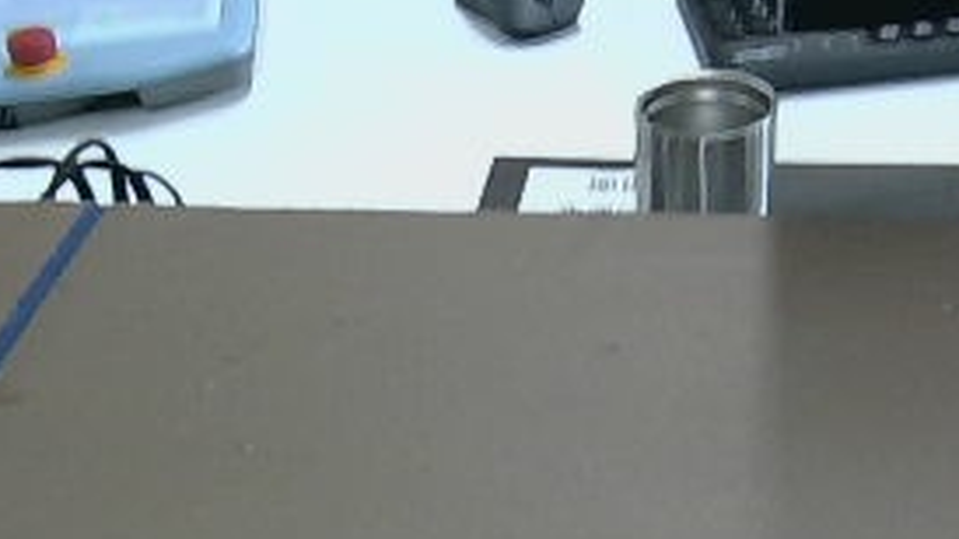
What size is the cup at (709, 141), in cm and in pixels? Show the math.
Physical size: about 5.2 cm
Opposite edges: (638, 141), (771, 141)
Size in the image = 771 - 638 = 133 px
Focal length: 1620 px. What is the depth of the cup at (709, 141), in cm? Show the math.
Distance = focal length * physical size / size in the image = 1620 * 5.2 / 133 = 63.3 cm
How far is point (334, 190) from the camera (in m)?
0.858
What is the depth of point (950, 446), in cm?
50.7
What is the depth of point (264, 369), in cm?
57.1
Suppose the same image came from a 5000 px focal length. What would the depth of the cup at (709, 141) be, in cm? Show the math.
Distance = focal length * physical size / size in the image = 5000 * 5.2 / 133 = 195.5 cm
